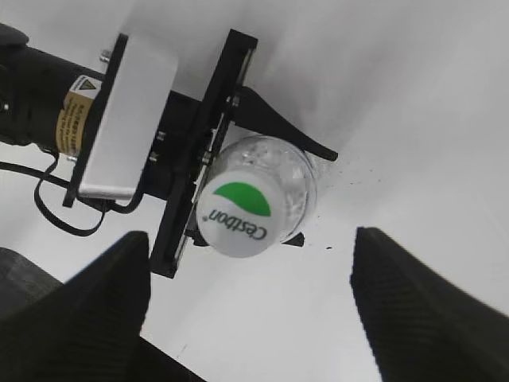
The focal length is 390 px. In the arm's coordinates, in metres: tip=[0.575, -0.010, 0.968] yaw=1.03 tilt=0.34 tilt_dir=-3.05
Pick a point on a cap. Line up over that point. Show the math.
Cap: pixel (235, 216)
Spot straight below the gripper: (260, 243)
Offset right in the image ≈ -0.009 m
Offset up in the image ≈ 0.009 m
Image right, in the arm's axes = (cos(yaw), sin(yaw)) = (cos(1.03), sin(1.03)) = (0.515, 0.857)
Image up, in the arm's axes = (-sin(yaw), cos(yaw)) = (-0.857, 0.515)
Move = offset right · image right + offset up · image up = -0.009 · (0.515, 0.857) + 0.009 · (-0.857, 0.515) = (-0.012, -0.003) m
Goal = tip + move = (0.575, -0.010) + (-0.012, -0.003) = (0.563, -0.013) m
Length of the move = √((-0.012)² + (-0.003)²) = 0.012 m
Lined up before moving (within 0.02 m)? 0.012 < 0.02, so yes
